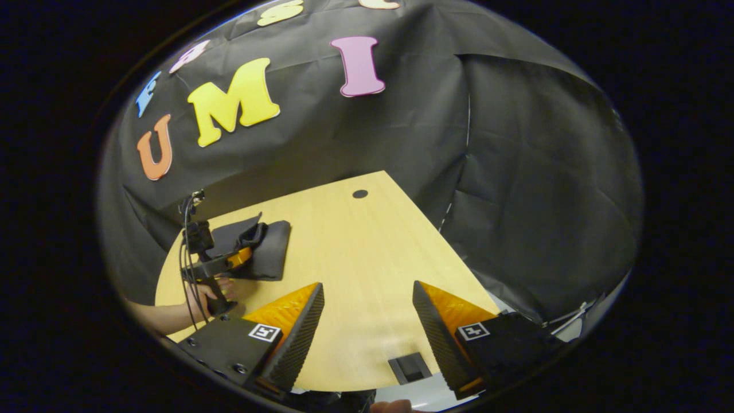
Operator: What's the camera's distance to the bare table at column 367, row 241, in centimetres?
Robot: 45.2
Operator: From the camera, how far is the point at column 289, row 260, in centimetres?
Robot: 43.9
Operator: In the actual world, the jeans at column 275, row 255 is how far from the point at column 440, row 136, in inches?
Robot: 30.2
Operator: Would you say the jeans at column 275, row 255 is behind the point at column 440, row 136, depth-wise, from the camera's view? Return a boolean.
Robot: false
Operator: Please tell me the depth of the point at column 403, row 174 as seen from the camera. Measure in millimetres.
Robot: 764
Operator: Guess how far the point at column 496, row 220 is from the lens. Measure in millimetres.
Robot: 734
